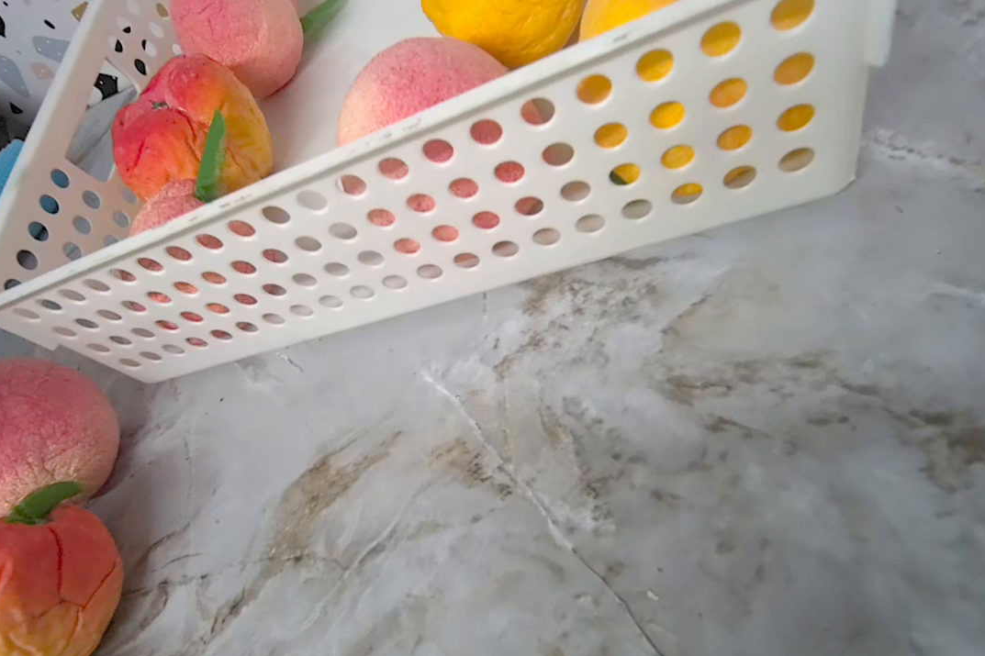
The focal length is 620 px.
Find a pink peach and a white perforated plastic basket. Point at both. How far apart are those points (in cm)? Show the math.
Pink peach: at (425, 69), depth ≈ 19.0 cm
White perforated plastic basket: at (712, 99), depth ≈ 15.4 cm
Difference across the image ≈ 7.9 cm
Depth difference = 19.0 - 15.4 = 3.6 cm
Distance = √(difference across the image² + depth difference²) = √(7.9² + 3.6²) = 8.7 cm
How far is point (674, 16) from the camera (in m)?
0.130
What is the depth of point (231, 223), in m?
0.199
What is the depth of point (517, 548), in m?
0.188
